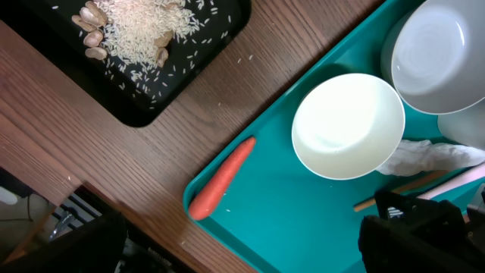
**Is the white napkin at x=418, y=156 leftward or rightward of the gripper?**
Right

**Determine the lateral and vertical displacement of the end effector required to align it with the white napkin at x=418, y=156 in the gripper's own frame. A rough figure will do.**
221 mm to the right / 86 mm down

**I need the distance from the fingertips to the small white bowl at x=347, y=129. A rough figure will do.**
248 mm

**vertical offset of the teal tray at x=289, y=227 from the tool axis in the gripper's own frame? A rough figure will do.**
209 mm down

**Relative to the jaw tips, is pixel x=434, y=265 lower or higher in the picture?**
Lower

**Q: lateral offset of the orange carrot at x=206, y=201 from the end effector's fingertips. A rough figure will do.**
47 mm to the left

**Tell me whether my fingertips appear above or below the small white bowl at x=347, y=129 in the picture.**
Below

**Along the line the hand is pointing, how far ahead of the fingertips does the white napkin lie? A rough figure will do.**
196 mm

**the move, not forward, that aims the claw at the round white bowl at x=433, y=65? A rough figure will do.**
217 mm to the right / 23 mm up

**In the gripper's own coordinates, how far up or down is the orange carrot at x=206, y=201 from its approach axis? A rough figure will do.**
140 mm down

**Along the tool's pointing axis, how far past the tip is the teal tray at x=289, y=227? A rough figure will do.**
198 mm

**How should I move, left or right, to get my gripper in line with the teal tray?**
Right

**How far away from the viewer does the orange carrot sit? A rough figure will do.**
315 mm

